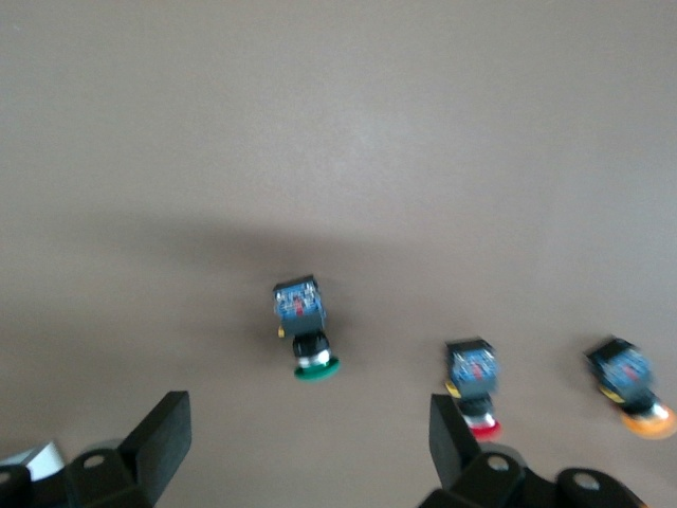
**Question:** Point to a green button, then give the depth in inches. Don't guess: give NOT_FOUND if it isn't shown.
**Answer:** (x=304, y=328), 12.6 inches

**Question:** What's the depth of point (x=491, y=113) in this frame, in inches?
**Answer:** 13.0 inches.

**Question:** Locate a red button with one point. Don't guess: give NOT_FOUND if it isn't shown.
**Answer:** (x=473, y=386)

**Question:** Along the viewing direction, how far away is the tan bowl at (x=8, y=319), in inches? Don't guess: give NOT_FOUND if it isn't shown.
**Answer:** NOT_FOUND

